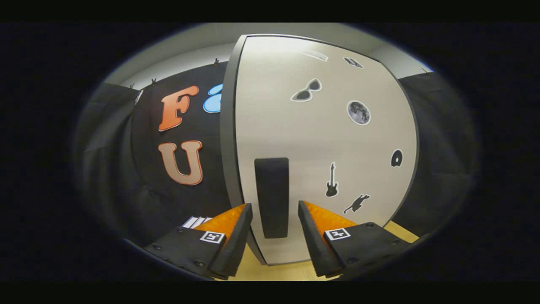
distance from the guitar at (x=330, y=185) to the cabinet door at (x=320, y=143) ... 68 millimetres
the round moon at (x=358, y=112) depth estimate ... 159 millimetres
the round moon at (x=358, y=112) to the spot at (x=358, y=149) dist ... 60 millimetres
